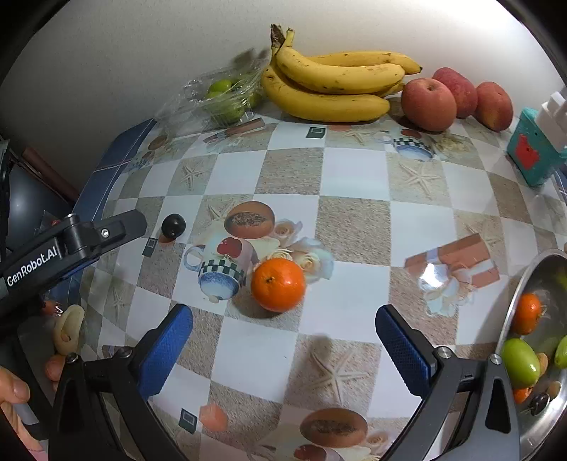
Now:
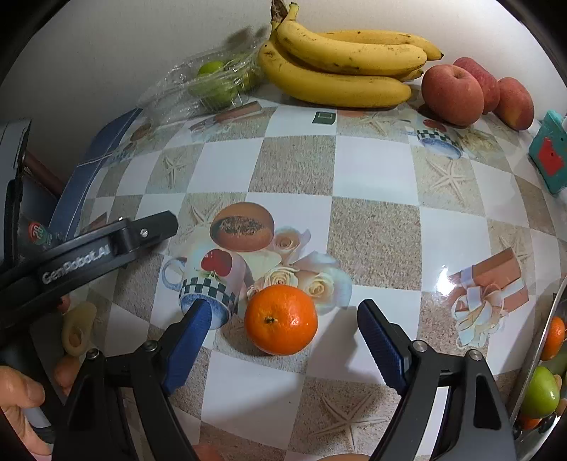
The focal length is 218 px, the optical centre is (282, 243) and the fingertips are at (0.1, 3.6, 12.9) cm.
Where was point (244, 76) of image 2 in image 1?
[250, 96]
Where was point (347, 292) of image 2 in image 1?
[330, 266]
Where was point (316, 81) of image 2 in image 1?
[308, 101]
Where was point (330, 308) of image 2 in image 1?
[317, 279]
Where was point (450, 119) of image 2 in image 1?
[425, 127]
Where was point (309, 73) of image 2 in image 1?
[303, 94]
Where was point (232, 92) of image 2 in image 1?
[240, 110]
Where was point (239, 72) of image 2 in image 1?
[245, 94]
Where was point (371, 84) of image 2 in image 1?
[354, 102]
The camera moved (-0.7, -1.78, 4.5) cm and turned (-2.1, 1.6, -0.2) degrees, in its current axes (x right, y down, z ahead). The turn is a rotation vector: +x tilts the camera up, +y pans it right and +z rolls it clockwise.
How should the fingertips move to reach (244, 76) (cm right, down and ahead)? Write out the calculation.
Same point in image 1: (250, 96)
Lens distortion: too large to triangulate
Estimated depth: about 19.8 cm
Right of the camera: about -4.5 cm
Down from the camera: about -19.9 cm
From the fingertips = (right, down, depth) - fingertips = (-4.5, -19.9, 19.8) - (0.1, 3.6, 12.9) = (-4.6, -23.5, 6.9) cm
Between the fingers? no
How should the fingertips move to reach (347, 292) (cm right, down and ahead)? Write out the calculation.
Same point in image 1: (330, 266)
Lens distortion: small
Without the rotation = (330, 266) rotated by (2.1, -1.6, 0.2) degrees = (323, 258)
Parallax in y = 258 - 292 = -34 px
Pixels from centre = 258 - 243 = 15 px
Depth = (focal length * move down - pixels from centre * move ahead) / parallax = (218 * (-1.78) - 15 * 4.5) / (-34) = (-388.04 - 67.5) / (-34) = -455.54 / (-34) = 13.4 cm
Right of the camera: about 4.2 cm
Down from the camera: about 3.1 cm
From the fingertips = (right, down, depth) - fingertips = (4.2, 3.1, 13.4) - (0.1, 3.6, 12.9) = (4.1, -0.5, 0.5) cm
Between the fingers? maybe
